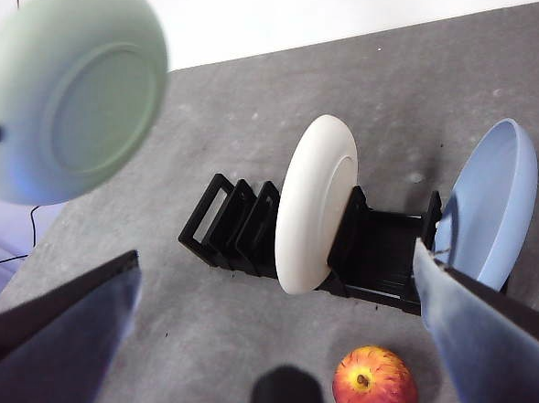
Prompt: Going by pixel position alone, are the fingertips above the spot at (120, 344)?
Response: Yes.

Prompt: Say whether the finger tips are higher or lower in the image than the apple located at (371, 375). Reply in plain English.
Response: The finger tips are higher in the image.

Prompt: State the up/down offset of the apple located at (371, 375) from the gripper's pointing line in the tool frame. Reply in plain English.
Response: A correction of 22.0 centimetres down.

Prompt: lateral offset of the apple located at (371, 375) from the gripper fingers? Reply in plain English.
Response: It's 8.1 centimetres to the right.

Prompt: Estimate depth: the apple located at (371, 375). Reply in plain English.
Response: It's 36.7 centimetres away.

